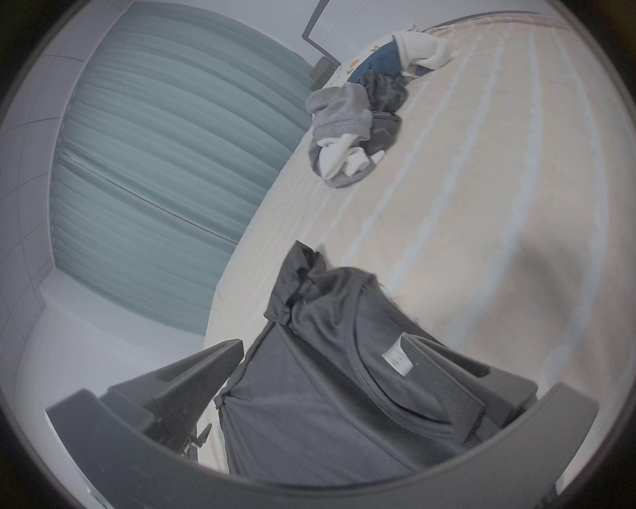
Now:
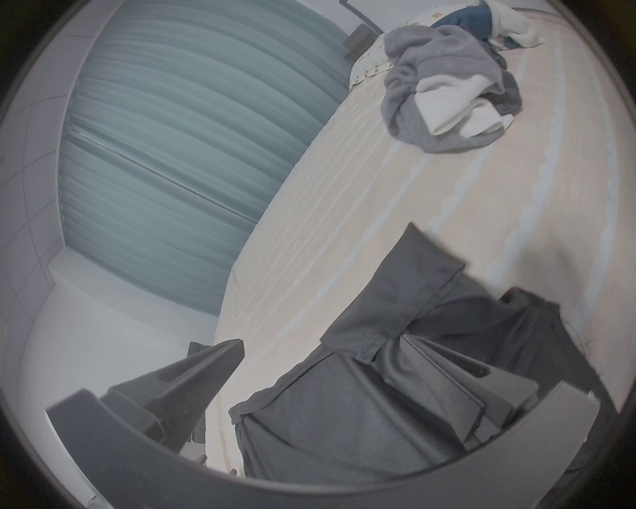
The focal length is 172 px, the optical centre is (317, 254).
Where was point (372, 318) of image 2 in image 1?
[280, 292]
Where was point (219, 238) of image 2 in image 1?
[204, 259]
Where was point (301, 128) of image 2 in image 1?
[274, 156]
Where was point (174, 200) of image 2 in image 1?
[161, 225]
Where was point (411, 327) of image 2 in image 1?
[302, 297]
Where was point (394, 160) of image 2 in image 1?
[317, 194]
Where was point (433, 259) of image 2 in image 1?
[298, 256]
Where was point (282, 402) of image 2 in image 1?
[247, 371]
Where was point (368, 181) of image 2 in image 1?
[302, 210]
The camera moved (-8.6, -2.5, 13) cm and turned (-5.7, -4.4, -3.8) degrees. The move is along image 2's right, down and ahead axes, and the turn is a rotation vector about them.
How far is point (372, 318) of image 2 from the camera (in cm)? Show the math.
Same point in image 1: (280, 292)
Lens distortion: small
Without the rotation = (280, 292) rotated by (5.7, 4.4, 3.8) degrees = (292, 272)
Disparity in x = 292 − 372 = -80 px
Pixels from centre = 292 − 317 = -25 px
Depth = (focal length × move right − pixels from centre × move ahead) ÷ disparity = (172 × (-8.6) − (-25) × 13) ÷ (-80) = (-1479.2 − (-325)) ÷ (-80) = -1154.2 ÷ (-80) = 14.4 cm
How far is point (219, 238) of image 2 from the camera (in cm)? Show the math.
Same point in image 1: (204, 259)
Lens distortion: too large to triangulate
Depth by eye ≈ 150.7 cm
